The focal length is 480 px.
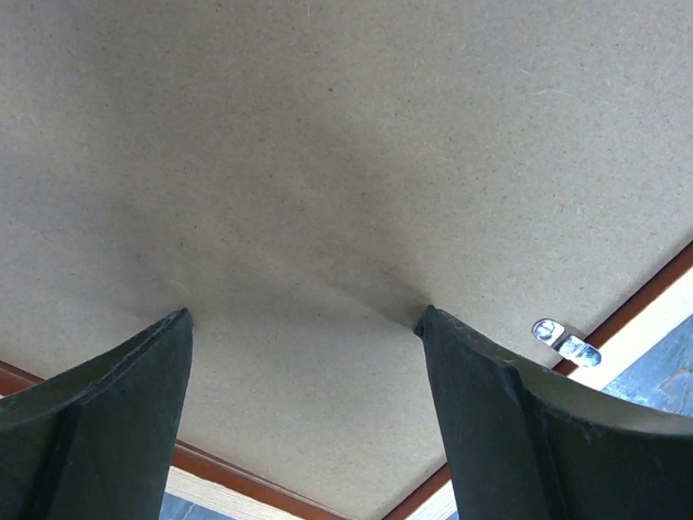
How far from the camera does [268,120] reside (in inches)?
4.82

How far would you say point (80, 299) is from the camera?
0.463 feet

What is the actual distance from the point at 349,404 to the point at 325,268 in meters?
0.055

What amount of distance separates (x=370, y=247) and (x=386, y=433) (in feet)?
0.250

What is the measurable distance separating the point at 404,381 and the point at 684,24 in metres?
0.125

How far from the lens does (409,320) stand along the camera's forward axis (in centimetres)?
15.3

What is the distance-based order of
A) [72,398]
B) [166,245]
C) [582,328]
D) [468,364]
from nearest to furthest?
[72,398] → [468,364] → [166,245] → [582,328]

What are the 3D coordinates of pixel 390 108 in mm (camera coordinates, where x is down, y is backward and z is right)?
(-39, -124, 11)

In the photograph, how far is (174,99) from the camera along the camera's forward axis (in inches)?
4.66

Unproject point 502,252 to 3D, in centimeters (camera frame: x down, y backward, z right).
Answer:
(-0.2, -14.5, 4.6)

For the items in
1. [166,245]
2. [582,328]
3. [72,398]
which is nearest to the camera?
[72,398]

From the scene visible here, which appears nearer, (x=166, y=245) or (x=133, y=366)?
(x=133, y=366)

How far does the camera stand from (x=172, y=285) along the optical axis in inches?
5.57

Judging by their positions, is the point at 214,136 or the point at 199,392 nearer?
the point at 214,136

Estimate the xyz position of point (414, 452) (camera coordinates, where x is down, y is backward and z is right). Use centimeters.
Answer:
(7.3, -18.1, 2.5)

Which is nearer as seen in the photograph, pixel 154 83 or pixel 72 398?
pixel 72 398

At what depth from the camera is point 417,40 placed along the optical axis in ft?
0.383

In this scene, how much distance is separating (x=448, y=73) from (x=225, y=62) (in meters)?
0.056

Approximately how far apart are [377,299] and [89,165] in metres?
0.091

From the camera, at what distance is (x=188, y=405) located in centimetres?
16.2

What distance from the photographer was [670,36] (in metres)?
0.121

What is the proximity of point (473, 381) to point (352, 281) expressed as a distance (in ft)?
0.161

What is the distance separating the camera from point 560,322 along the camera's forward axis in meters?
0.158
